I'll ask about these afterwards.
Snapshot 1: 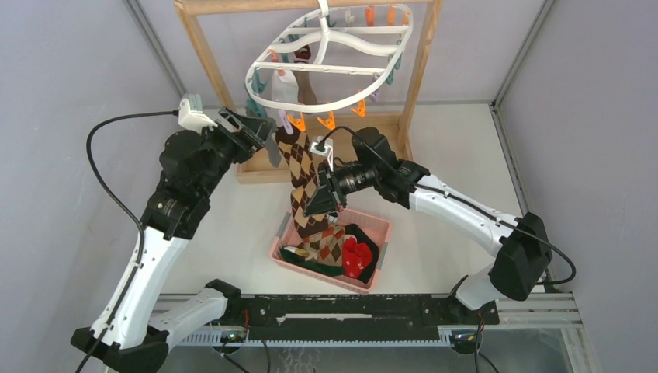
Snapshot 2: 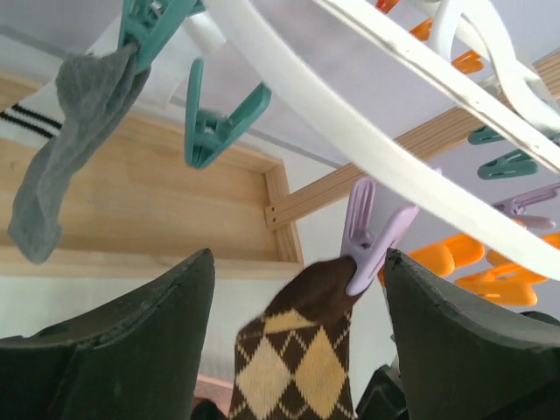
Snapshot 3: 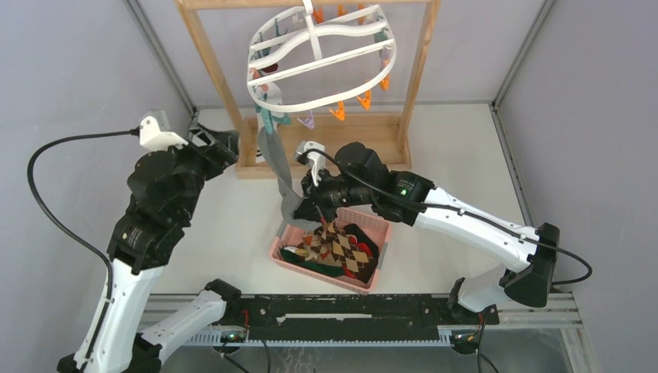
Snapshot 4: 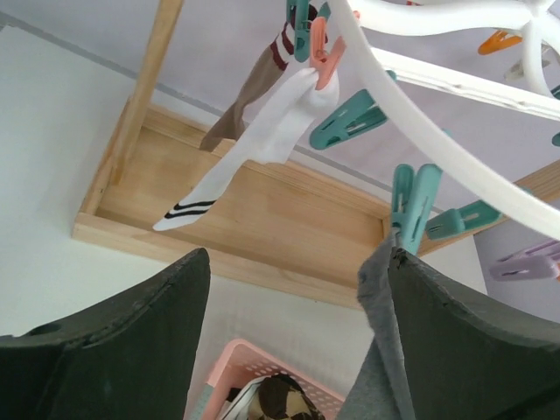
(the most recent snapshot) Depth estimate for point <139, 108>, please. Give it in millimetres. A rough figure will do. Around 425 millimeters
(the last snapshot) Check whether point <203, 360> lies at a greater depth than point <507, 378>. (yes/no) Yes
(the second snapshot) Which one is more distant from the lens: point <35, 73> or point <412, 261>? Point <35, 73>
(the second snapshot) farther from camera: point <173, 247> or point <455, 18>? Point <173, 247>
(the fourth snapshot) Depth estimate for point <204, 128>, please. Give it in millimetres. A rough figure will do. Around 659 millimeters
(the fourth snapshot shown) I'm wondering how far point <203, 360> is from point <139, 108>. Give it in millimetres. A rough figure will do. Around 336 millimeters
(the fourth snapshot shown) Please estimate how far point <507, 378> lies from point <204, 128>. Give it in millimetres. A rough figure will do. Around 644 millimeters
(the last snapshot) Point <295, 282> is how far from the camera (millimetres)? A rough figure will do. Around 592 millimeters
